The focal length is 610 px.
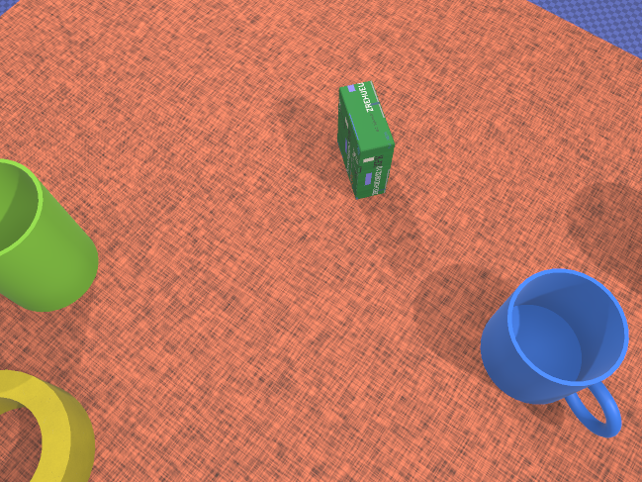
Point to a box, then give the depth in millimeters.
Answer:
(364, 140), 477 millimeters

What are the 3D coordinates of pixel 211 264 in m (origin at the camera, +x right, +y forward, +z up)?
(-0.094, 0.524, -0.020)

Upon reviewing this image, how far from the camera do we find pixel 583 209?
1.783ft

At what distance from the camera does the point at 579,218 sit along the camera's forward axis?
54.0 cm

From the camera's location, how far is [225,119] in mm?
584

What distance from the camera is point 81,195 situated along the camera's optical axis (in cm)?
55.2

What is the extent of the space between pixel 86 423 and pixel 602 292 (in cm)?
39.3

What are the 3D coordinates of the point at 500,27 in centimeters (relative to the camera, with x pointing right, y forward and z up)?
(18.7, 62.8, 22.3)

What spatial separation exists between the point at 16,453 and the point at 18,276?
138 millimetres

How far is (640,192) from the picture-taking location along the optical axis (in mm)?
550

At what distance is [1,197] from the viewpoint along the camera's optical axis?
0.477 metres

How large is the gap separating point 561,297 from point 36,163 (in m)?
0.475

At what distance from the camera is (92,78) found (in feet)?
1.981

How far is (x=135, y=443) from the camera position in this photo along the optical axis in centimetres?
46.6

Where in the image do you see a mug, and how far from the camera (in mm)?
(559, 343), 490 mm
